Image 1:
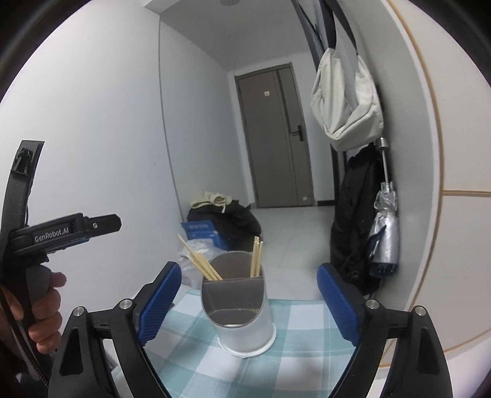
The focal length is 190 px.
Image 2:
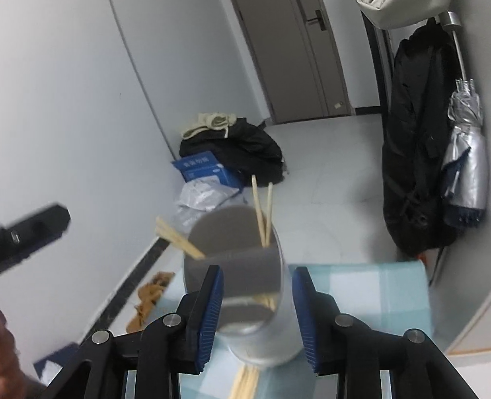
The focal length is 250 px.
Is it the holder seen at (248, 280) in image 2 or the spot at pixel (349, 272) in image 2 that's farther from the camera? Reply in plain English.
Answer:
I think the spot at pixel (349, 272) in image 2.
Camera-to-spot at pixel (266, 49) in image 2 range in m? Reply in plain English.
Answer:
It's about 2.12 metres away.
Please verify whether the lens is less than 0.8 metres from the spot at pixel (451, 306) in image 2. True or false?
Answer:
True.
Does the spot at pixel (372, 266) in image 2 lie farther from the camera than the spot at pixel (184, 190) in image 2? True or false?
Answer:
False.
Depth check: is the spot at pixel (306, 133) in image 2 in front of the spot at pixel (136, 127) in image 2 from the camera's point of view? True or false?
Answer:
False.
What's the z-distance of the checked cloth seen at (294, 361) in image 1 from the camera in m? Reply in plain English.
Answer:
Depth: 0.25 metres.
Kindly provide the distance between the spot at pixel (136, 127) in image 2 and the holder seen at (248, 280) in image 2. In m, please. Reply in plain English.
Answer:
Approximately 1.19 metres.
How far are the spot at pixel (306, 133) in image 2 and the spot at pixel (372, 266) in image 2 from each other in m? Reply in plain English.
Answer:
Just about 1.92 metres.
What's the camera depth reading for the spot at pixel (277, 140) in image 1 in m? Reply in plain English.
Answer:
Somewhere near 2.40 metres.
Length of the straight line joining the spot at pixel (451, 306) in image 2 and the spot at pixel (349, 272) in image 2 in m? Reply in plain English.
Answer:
About 0.32 metres, straight-line.
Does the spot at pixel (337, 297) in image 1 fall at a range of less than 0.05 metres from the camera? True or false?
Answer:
False.
